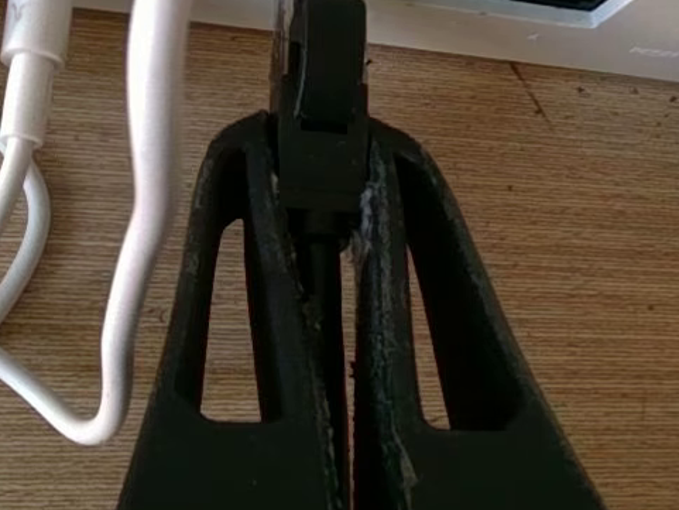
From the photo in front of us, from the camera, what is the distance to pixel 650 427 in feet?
0.622

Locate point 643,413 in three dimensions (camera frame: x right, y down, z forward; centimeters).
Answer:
(5.8, 3.0, 19.0)

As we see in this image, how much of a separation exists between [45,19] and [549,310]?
4.39 inches

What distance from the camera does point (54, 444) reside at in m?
0.151

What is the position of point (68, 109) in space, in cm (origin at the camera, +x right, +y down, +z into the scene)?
(-5.0, -2.7, 16.4)

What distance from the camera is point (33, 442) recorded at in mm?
150

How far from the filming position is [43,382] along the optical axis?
14.8 cm

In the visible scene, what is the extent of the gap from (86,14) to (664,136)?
0.410 feet

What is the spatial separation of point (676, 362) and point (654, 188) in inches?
1.42

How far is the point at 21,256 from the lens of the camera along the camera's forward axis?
0.153 meters

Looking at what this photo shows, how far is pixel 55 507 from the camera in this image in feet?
0.489

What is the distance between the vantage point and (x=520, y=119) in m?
0.195

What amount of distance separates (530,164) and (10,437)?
0.375ft

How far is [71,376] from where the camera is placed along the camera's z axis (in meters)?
0.154
